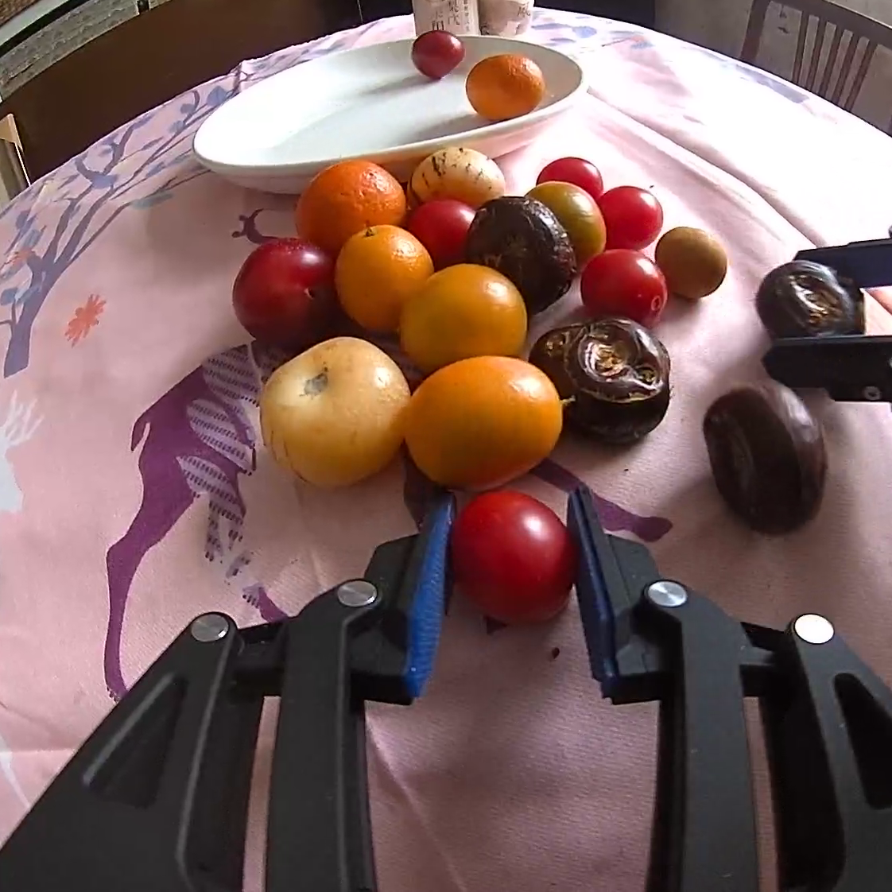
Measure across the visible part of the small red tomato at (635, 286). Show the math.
Actual span ≈ 3.0 cm
Opposite edges: (581, 276), (667, 293)
Apparent span = √((667 - 581)² + (293 - 276)²) = 88 px
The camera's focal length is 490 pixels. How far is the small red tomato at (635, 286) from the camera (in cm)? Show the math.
Distance = focal length · actual span / apparent span = 490 · 3.0 / 88 = 16.7 cm
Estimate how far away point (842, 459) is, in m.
0.13
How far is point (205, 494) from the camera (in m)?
0.14
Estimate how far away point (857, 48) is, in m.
0.55
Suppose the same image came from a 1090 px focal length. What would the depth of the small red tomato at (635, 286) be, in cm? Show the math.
Distance = focal length · actual span / apparent span = 1090 · 3.0 / 88 = 37.2 cm
